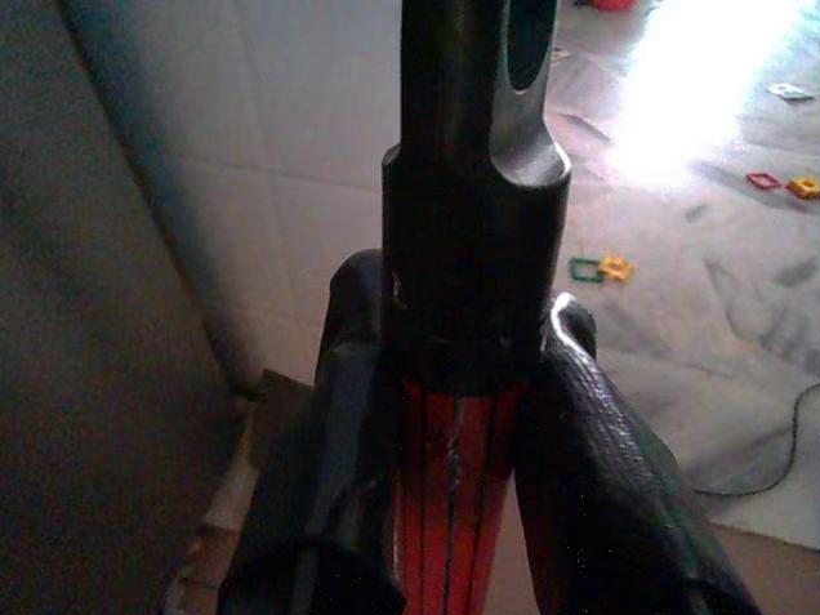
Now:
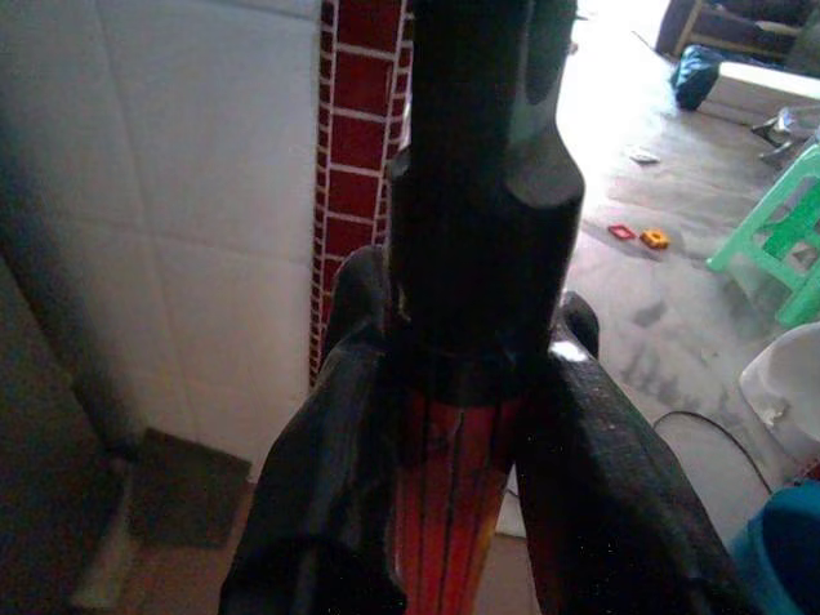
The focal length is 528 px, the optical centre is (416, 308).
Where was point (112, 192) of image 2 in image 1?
[235, 130]
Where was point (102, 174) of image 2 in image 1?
[225, 111]
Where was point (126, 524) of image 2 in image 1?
[248, 457]
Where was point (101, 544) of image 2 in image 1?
[227, 473]
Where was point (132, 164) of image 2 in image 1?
[253, 98]
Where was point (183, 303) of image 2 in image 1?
[300, 244]
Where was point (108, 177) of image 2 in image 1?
[231, 113]
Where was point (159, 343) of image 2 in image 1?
[277, 285]
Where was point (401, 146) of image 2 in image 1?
hidden
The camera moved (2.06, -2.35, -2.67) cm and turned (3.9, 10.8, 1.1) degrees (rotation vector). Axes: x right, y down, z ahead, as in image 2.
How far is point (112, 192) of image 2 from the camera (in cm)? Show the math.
In image 1: (235, 130)
Lens distortion: small
With the camera's turn undone = (235, 130) rotated by (-3.9, -10.8, -1.1) degrees = (117, 160)
Disparity in y = 160 - 192 = -32 px
Pixels from centre = 160 - 308 = -148 px
Depth = (focal length * move down - pixels from centre * move ahead) / disparity = (528 * (-2.35) - (-148) * (-2.67)) / (-32) = (-1240.8 - 395.16) / (-32) = -1635.96 / (-32) = 51.1 cm
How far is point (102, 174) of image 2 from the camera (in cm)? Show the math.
In image 1: (225, 111)
Lens distortion: small
With the camera's turn undone = (225, 111) rotated by (-3.9, -10.8, -1.1) degrees = (105, 140)
Disparity in y = 140 - 174 = -34 px
Pixels from centre = 140 - 308 = -168 px
Depth = (focal length * move down - pixels from centre * move ahead) / disparity = (528 * (-2.35) - (-168) * (-2.67)) / (-34) = (-1240.8 - 448.56) / (-34) = -1689.36 / (-34) = 49.7 cm
